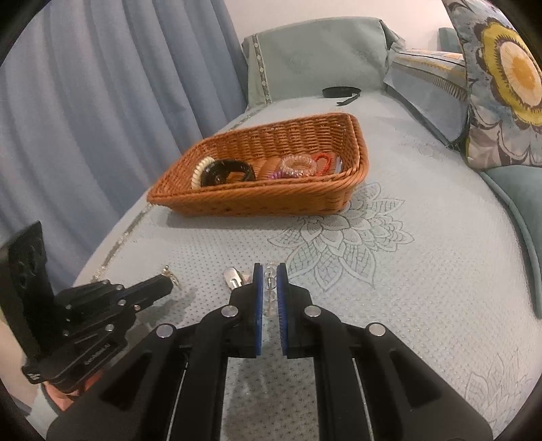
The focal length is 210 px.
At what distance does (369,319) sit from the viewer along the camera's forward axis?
133 millimetres

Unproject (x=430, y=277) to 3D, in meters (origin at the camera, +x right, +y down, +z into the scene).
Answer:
(0.141, 0.051, 0.139)

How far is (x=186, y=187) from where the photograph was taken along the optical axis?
330mm

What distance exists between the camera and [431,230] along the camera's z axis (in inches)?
6.81

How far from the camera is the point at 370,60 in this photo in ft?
2.34

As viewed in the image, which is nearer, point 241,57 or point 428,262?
point 428,262

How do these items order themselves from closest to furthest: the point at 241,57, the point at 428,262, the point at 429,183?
the point at 428,262, the point at 429,183, the point at 241,57

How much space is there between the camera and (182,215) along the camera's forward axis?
308 mm

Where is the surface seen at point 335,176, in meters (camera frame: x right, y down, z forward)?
(0.055, -0.037, 0.168)

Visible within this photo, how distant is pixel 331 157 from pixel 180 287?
10.52 inches

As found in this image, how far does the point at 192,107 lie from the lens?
0.75 metres

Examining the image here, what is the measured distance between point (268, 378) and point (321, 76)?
114.7 centimetres

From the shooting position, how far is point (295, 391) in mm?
109

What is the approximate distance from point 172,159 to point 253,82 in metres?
0.68

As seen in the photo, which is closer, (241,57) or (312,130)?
(312,130)

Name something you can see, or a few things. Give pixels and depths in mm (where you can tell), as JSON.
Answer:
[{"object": "black watch", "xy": [227, 171], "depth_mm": 298}, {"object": "cream beaded bracelet", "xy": [200, 171]}, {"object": "clear coil tie", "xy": [300, 164]}, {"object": "red band", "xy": [324, 159]}, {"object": "clear beaded bracelet", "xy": [270, 278]}]

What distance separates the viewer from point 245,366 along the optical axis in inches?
5.17

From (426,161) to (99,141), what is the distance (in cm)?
77.5
